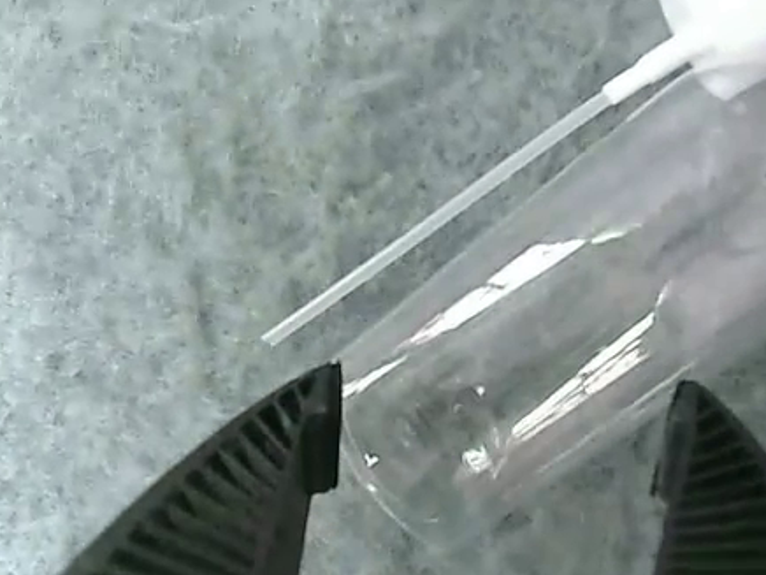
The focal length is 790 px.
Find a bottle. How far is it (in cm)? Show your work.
Position in the image: (715, 213)
Edges: (585, 154), (740, 354)
Apparent size = √((740 − 585)² + (354 − 154)²) = 253 px
True size ≈ 4.9 cm
Depth = focal length × true size ÷ apparent size = 790 × 4.9 ÷ 253 = 15.3 cm
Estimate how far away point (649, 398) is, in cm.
14.7
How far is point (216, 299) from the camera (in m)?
0.198
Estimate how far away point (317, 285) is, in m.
0.186
